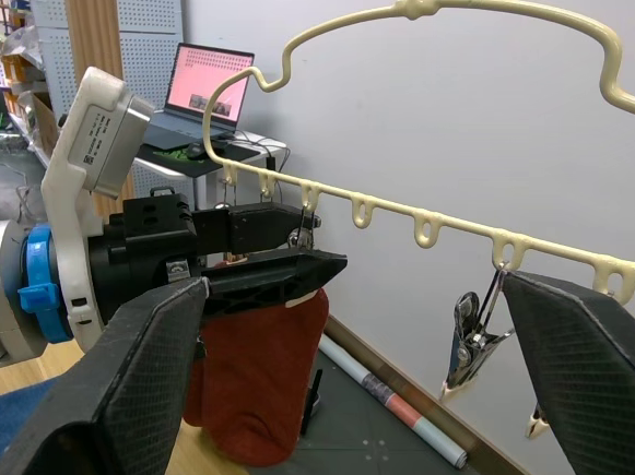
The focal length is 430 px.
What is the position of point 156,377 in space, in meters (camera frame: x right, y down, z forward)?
(-0.027, 0.024, 0.073)

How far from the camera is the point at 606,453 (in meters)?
0.068

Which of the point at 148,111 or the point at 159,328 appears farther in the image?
the point at 148,111

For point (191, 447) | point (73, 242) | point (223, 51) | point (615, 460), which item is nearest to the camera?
point (615, 460)

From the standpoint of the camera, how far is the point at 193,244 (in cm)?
17.7

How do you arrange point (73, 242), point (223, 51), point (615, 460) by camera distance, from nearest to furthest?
point (615, 460), point (73, 242), point (223, 51)

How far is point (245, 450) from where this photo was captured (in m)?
0.363

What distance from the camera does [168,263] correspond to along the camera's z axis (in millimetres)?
174

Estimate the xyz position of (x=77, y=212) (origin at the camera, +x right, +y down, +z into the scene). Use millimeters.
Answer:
(-92, -10, 163)

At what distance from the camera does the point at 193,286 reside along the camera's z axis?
0.098 metres

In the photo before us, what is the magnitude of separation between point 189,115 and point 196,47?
8.03 inches

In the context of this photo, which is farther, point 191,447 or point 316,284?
point 191,447

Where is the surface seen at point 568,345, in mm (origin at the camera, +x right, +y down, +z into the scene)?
(47, 20, 79)

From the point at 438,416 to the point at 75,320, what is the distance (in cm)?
114.5

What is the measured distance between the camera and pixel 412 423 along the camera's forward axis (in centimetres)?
114.8

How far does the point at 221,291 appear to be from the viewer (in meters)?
0.178

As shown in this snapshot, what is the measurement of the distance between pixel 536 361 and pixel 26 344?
181mm

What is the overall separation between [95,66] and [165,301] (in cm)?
47.9

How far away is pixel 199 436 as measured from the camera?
382 millimetres

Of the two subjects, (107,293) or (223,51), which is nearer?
(107,293)

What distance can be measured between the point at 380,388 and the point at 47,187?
1191 millimetres

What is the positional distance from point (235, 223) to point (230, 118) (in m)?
1.113

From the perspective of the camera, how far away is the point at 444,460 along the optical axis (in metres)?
1.088
